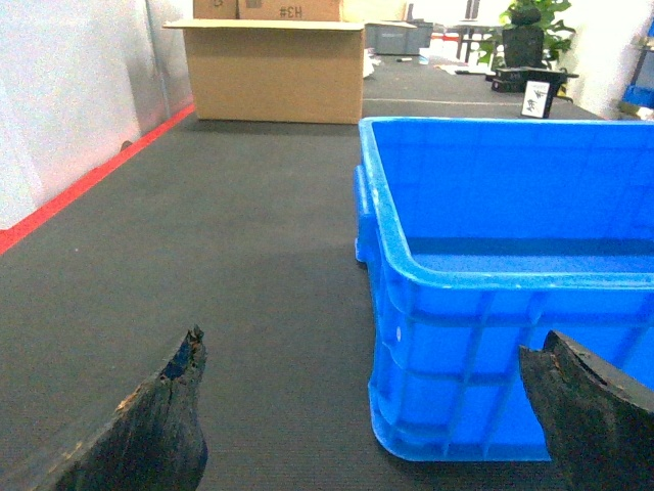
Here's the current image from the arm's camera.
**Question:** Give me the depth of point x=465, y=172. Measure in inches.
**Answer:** Estimated at 20.2 inches.

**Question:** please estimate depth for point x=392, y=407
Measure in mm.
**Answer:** Somewhere near 287 millimetres.

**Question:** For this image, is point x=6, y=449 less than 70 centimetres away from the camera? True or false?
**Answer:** true

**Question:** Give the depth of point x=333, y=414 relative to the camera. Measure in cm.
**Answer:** That's 33.7 centimetres.

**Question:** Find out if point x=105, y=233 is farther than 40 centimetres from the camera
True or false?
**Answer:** true

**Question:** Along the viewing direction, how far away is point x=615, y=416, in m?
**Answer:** Depth: 0.076 metres.

